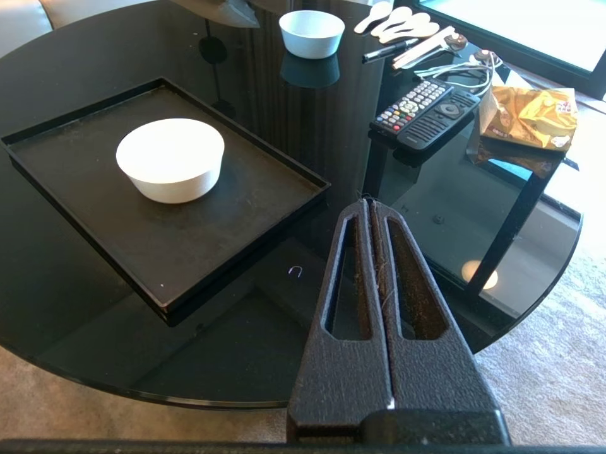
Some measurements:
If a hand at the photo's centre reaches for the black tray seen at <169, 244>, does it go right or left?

left

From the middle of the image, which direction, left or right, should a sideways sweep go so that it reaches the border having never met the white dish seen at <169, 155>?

right

